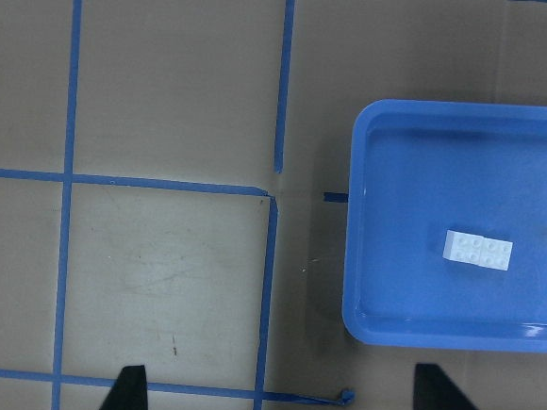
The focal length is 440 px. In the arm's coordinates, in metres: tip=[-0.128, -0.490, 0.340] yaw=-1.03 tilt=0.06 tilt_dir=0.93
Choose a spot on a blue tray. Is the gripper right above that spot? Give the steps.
Blue tray: pixel (438, 168)
Where the gripper would land: (266, 246)
Offset right in the image: about 0.194 m
Offset up in the image: about 0.089 m
Image right, in the arm's axes = (cos(yaw), sin(yaw)) = (cos(-1.03), sin(-1.03)) = (0.515, -0.857)
Image up, in the arm's axes = (-sin(yaw), cos(yaw)) = (0.857, 0.515)
Move = offset right * image right + offset up * image up = 0.194 * (0.515, -0.857) + 0.089 * (0.857, 0.515) = (0.176, -0.120) m
New position = tip + move = (-0.128, -0.490) + (0.176, -0.120) = (0.048, -0.610) m
Length of the move = sqrt(0.176^2 + (-0.120)^2) = 0.213 m
Lined up (within 0.02 m)? 0.213 >= 0.02, so no
